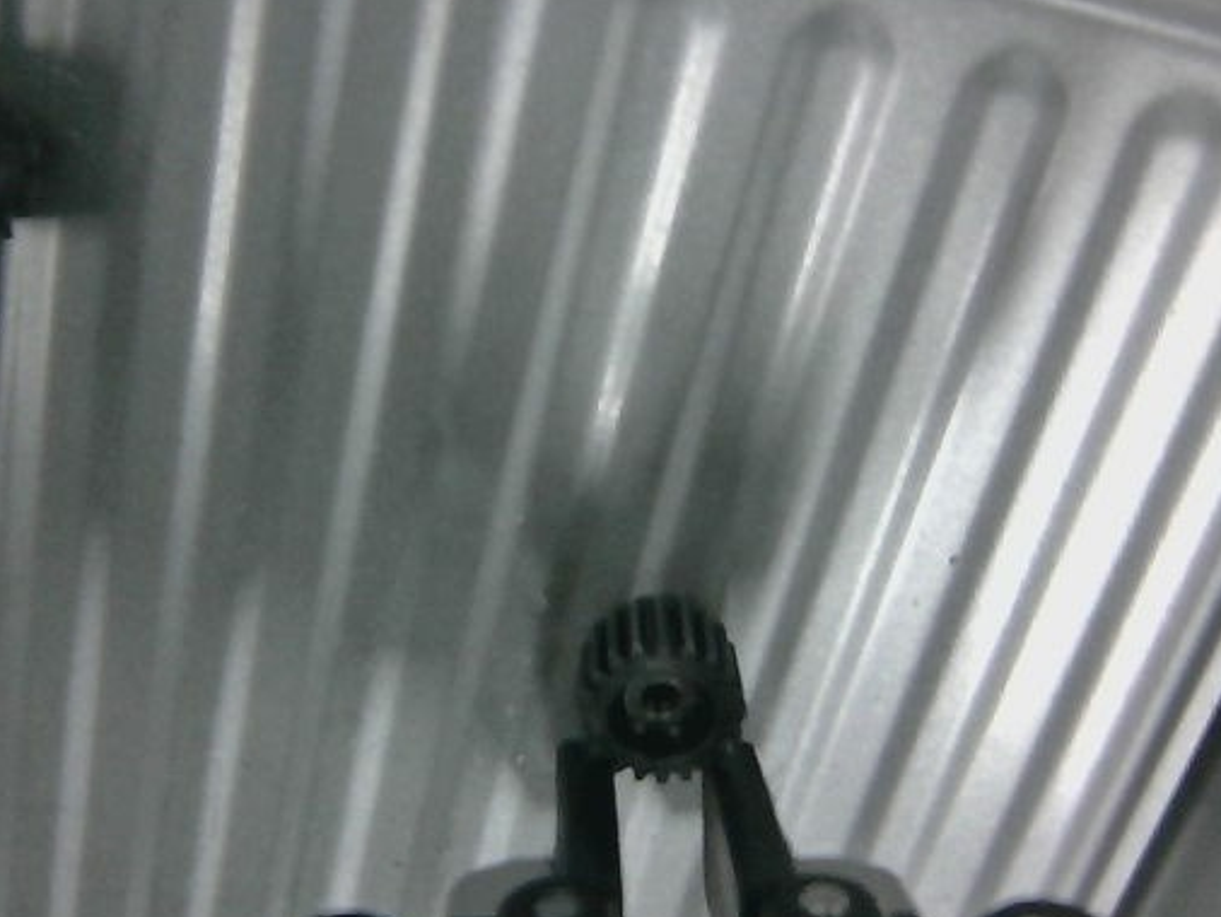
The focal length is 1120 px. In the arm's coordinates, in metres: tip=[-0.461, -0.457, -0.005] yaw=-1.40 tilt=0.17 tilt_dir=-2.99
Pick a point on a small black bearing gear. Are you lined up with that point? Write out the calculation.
Small black bearing gear: at (657, 686)
Where the gripper would land: (656, 808)
Offset right in the image ≈ 0.000 m
Offset up in the image ≈ 0.024 m
Image right, in the arm's axes = (cos(yaw), sin(yaw)) = (cos(-1.40), sin(-1.40)) = (0.170, -0.985)
Image up, in the arm's axes = (-sin(yaw), cos(yaw)) = (0.985, 0.170)
Move = offset right * image right + offset up * image up = 0.000 * (0.170, -0.985) + 0.024 * (0.985, 0.170) = (0.024, 0.004) m
New position = tip + move = (-0.461, -0.457) + (0.024, 0.004) = (-0.437, -0.453) m
Length of the move = sqrt(0.024^2 + 0.004^2) = 0.024 m
Lined up (within 0.02 m)? 0.024 >= 0.02, so no
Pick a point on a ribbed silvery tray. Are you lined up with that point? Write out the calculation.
Ribbed silvery tray: at (1002, 314)
Where the gripper would land: (656, 808)
Offset right in the image ≈ 0.042 m
Offset up in the image ≈ 0.072 m
Image right, in the arm's axes = (cos(yaw), sin(yaw)) = (cos(-1.40), sin(-1.40)) = (0.170, -0.985)
Image up, in the arm's axes = (-sin(yaw), cos(yaw)) = (0.985, 0.170)
Move = offset right * image right + offset up * image up = 0.042 * (0.170, -0.985) + 0.072 * (0.985, 0.170) = (0.078, -0.029) m
New position = tip + move = (-0.461, -0.457) + (0.078, -0.029) = (-0.383, -0.486) m
Length of the move = sqrt(0.078^2 + (-0.029)^2) = 0.083 m
Lined up (within 0.02 m)? 0.083 >= 0.02, so no
